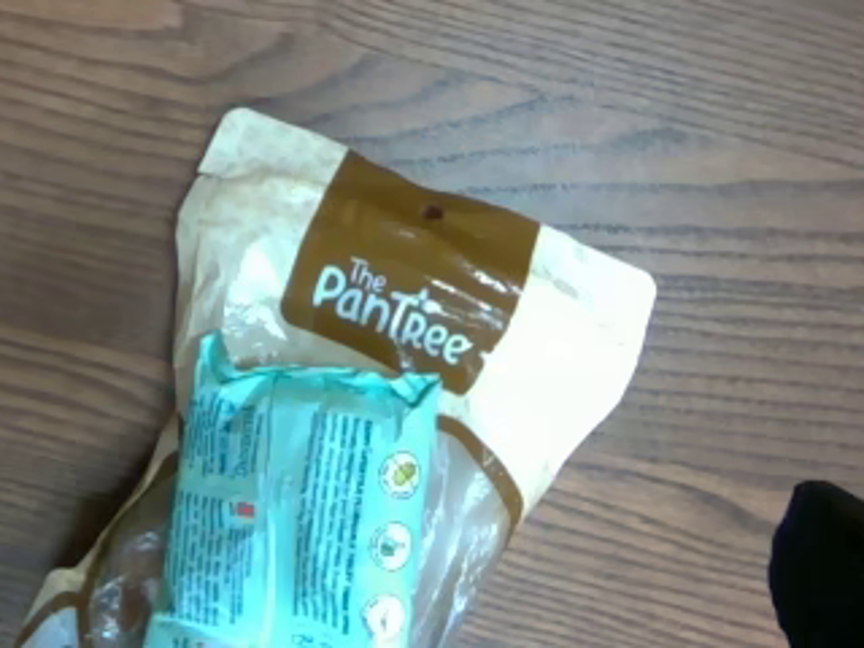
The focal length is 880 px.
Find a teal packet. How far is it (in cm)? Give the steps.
Location: (290, 579)
Opposite edges: (173, 514), (419, 543)
Apparent span = √((419 − 173)² + (543 − 514)²) = 248 px
True span ≈ 7.0 cm
Depth = focal length × true span / apparent span = 880 × 7.0 / 248 = 24.8 cm
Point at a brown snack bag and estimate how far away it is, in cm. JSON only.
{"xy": [355, 268], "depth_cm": 27.1}
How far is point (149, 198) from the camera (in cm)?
30.4
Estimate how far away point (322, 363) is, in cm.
27.0
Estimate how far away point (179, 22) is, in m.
0.309
